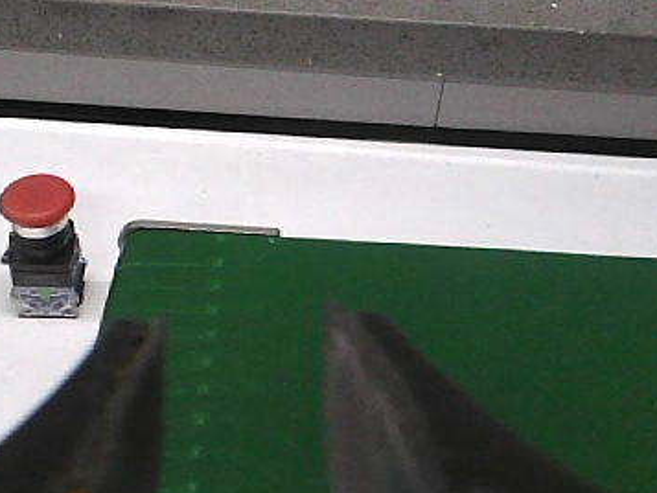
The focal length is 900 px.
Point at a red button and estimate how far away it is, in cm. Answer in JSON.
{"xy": [37, 201], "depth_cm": 46.7}
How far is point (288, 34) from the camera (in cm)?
59.4
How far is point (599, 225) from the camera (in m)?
0.573
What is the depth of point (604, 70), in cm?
59.0
